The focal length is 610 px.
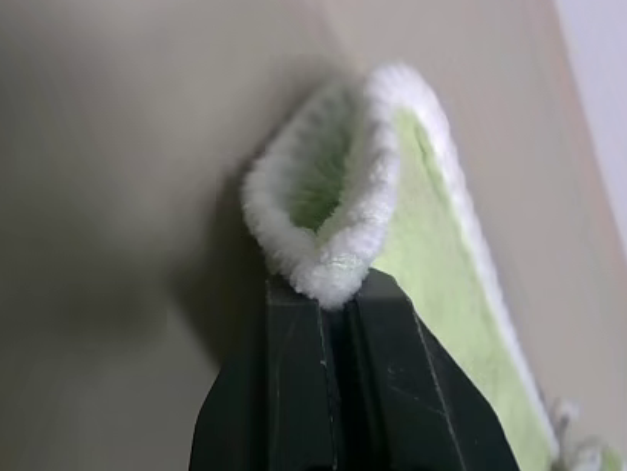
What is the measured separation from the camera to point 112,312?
86 mm

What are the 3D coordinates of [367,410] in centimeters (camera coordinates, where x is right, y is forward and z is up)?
(0.5, 6.4, -1.8)

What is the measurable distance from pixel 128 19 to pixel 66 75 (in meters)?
0.017

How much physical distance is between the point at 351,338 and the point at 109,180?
0.044 m

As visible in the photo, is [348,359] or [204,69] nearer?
[348,359]

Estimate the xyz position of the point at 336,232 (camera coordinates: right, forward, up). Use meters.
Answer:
(0.003, 0.088, 0.000)

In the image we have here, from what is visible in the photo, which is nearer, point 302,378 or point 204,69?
point 302,378

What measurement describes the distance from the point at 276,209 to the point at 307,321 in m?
0.033

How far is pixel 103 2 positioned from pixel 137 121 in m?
0.019

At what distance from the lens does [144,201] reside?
93 millimetres

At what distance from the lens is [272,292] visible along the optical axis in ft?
0.260

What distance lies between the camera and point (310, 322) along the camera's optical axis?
0.073m

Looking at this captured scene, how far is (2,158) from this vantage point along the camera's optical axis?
7.6 cm

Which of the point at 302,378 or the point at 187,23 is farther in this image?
the point at 187,23

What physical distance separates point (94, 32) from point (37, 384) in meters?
0.052

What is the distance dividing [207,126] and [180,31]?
0.057 ft

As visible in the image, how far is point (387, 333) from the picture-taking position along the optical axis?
71 millimetres

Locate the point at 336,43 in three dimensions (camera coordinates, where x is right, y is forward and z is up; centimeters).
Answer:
(0.6, 15.7, 5.0)

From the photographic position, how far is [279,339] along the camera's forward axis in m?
0.070

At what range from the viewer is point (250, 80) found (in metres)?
0.119

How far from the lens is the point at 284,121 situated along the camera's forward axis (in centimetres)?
12.7
